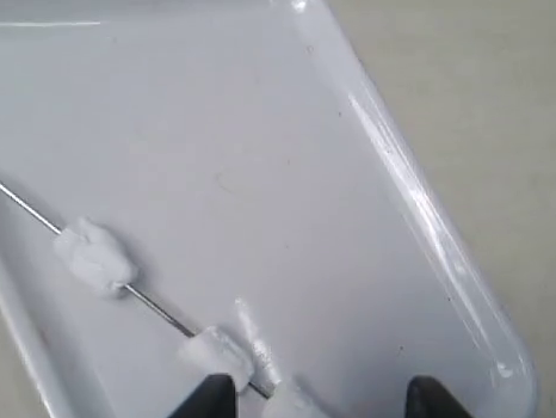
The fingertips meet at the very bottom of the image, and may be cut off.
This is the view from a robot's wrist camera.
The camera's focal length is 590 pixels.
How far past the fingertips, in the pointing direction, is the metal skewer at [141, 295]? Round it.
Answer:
Depth-wise, along the approach, the metal skewer at [141, 295] lies in front of the fingers by 9 cm.
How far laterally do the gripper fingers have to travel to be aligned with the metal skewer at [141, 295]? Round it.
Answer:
The side-to-side move that centers the gripper on the metal skewer at [141, 295] is 7 cm to the left.
